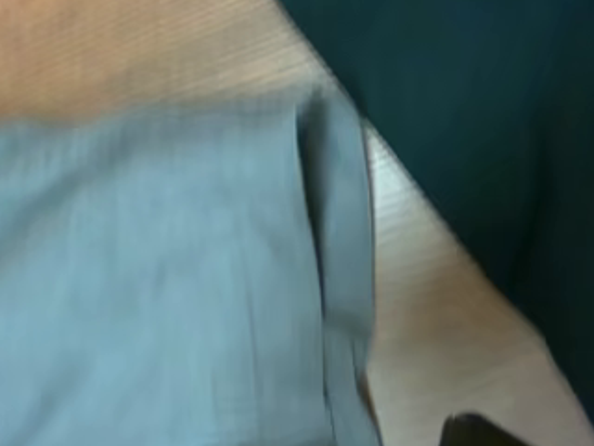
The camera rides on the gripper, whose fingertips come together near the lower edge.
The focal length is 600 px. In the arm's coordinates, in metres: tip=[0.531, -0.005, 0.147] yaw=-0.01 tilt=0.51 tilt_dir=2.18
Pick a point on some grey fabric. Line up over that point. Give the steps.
Grey fabric: at (97, 279)
Spot straight below the gripper: (332, 303)
Offset right in the picture ≈ -0.106 m
Offset up in the picture ≈ 0.004 m
Picture right, in the arm's axes = (cos(yaw), sin(yaw)) = (cos(-0.01), sin(-0.01)) = (1.000, -0.010)
Picture up, in the arm's axes = (-sin(yaw), cos(yaw)) = (0.010, 1.000)
Move = offset right × picture right + offset up × picture up = -0.106 × (1.000, -0.010) + 0.004 × (0.010, 1.000) = (-0.106, 0.005) m
New position = tip + move = (0.531, -0.005) + (-0.106, 0.005) = (0.425, 0.000) m
Length of the move = √((-0.106)² + 0.005²) = 0.106 m
Lined up already (within 0.02 m)? 0.106 ≥ 0.02, so no
